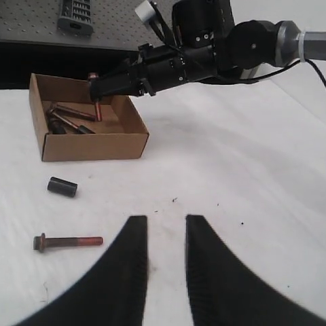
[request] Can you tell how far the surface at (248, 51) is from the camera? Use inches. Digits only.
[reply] 16.1
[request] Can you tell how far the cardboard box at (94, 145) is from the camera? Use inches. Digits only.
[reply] 18.5
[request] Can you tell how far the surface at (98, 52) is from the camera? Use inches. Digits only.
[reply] 26.0
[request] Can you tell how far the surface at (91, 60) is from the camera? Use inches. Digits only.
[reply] 26.1
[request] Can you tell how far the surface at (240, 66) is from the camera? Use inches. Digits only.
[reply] 16.9
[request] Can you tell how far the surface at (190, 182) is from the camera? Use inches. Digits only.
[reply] 20.6
